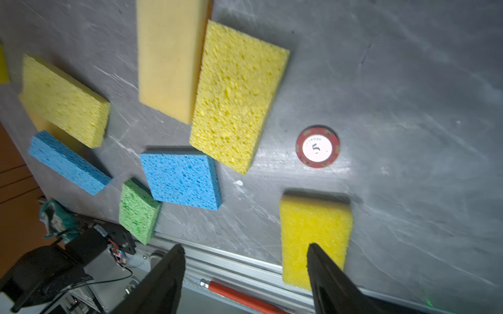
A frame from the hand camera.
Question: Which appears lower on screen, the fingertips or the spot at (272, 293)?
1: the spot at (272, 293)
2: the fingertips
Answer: 1

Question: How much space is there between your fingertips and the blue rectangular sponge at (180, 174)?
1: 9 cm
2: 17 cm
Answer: 2

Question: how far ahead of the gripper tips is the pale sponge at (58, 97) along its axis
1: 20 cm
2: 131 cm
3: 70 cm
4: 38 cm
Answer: 1

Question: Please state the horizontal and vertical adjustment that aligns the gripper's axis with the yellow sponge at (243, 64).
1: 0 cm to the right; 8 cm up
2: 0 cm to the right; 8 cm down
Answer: 1

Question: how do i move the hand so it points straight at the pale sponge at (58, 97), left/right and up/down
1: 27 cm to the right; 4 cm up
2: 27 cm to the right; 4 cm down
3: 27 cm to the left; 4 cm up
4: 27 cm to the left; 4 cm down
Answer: 3

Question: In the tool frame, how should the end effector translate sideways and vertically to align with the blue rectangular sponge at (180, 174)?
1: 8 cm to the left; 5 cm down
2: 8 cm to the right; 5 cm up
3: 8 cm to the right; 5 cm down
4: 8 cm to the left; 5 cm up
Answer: 1

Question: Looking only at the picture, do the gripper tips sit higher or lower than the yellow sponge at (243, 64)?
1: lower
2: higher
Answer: 1

